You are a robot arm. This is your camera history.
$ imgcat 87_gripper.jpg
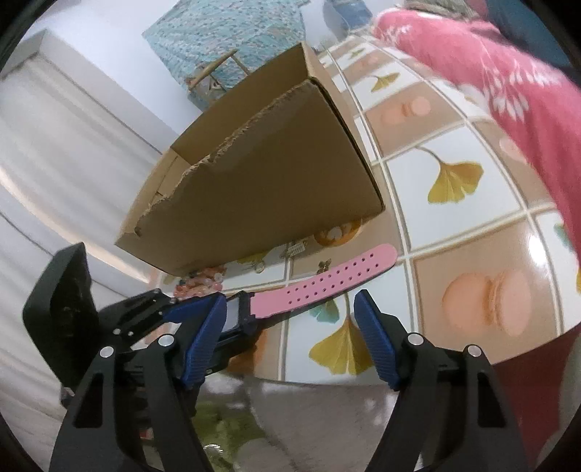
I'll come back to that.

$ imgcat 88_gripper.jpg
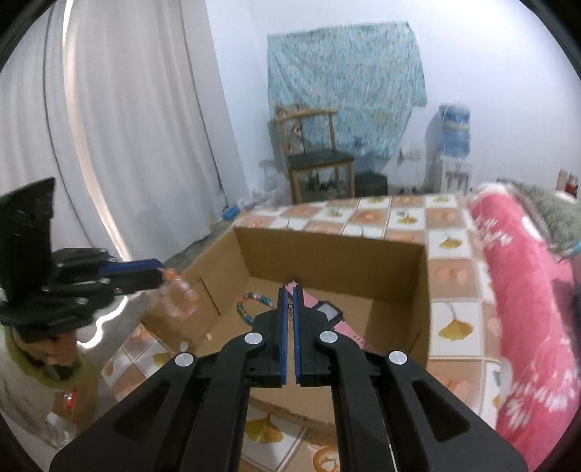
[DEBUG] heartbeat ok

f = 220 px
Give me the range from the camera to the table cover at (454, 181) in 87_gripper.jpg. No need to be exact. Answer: 12 centimetres
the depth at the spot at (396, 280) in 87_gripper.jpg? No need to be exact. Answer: 13 centimetres
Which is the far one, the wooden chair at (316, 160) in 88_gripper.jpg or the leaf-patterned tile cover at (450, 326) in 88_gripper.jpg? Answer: the wooden chair
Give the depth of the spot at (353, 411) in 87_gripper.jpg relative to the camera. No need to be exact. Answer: 11 centimetres
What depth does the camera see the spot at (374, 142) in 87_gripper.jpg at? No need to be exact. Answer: 20 centimetres
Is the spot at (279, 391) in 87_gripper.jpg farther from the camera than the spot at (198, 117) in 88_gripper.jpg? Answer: no
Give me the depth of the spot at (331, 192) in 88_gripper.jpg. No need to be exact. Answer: 181 centimetres
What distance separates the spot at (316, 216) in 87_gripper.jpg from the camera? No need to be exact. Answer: 17 centimetres
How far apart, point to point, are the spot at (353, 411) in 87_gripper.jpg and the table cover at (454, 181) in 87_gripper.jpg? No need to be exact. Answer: 18 centimetres
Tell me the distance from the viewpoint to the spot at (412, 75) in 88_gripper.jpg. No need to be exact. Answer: 113 centimetres
